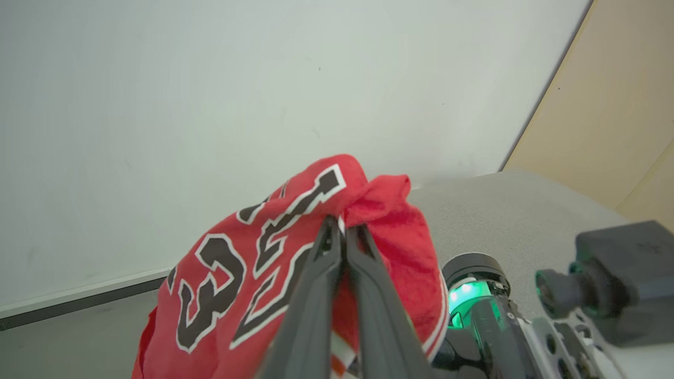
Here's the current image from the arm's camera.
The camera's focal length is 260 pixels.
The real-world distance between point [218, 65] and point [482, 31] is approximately 88.1 centimeters.
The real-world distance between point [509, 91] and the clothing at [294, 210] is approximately 144.5 centimeters.
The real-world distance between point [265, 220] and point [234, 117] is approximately 53.1 centimeters.
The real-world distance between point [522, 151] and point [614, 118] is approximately 41.3 centimeters.
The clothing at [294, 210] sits 11.0 centimeters from the camera.
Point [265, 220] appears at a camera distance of 12.1 centimeters.
